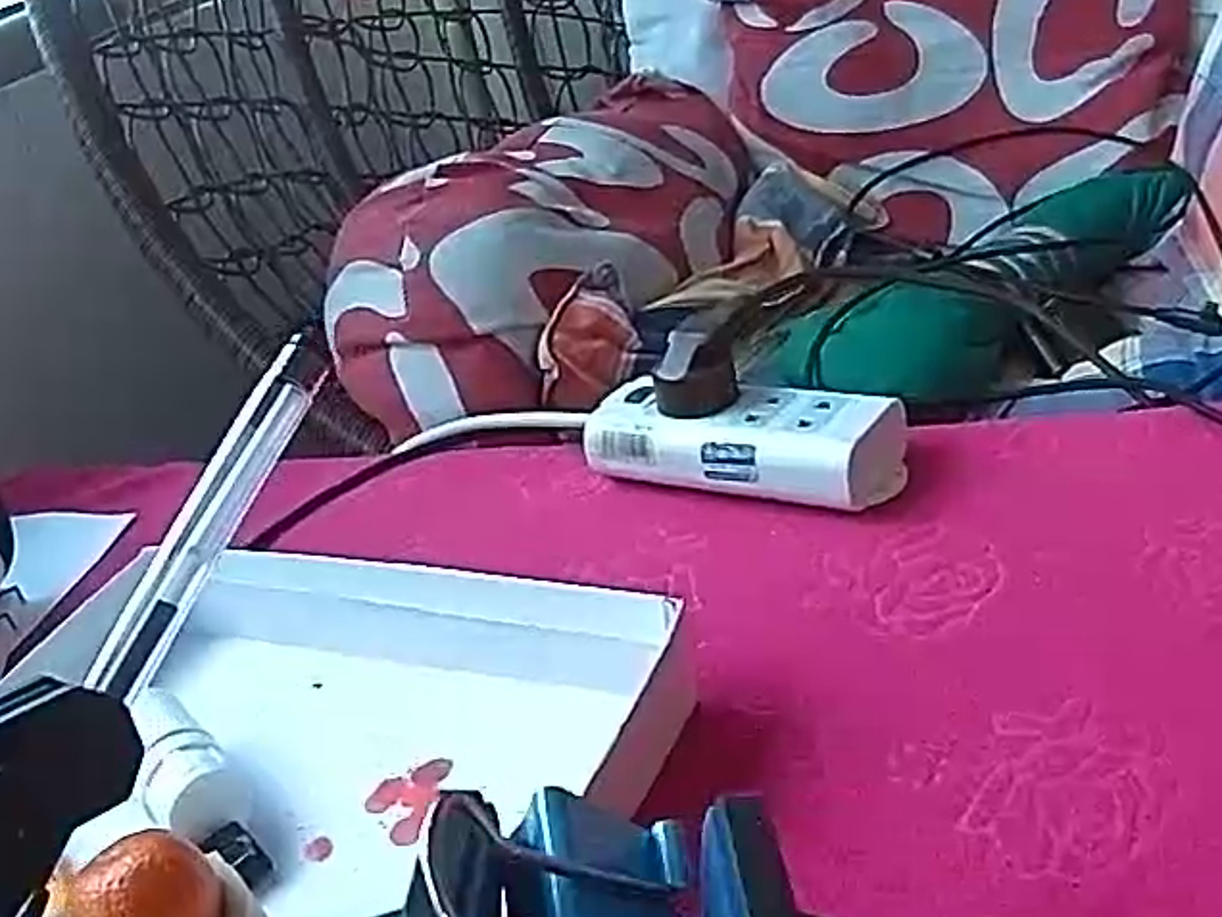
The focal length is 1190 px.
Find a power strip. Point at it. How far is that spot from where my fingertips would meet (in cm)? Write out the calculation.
Where the fingertips would meet: at (609, 842), depth: about 12.9 cm
Power strip: at (784, 445), depth: about 43.9 cm
Ahead = object depth - fingertip depth = 43.9 - 12.9 = 31.0 cm
Right of the fingertips: about 6.8 cm
Down from the fingertips: about -6.3 cm
Total distance = sqrt(ahead^2 + right^2 + down^2) = sqrt(31.0^2 + 6.8^2 + (-6.3)^2) = 32.4 cm
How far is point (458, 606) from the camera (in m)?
0.404
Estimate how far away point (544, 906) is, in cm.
10.6
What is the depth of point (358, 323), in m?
0.602
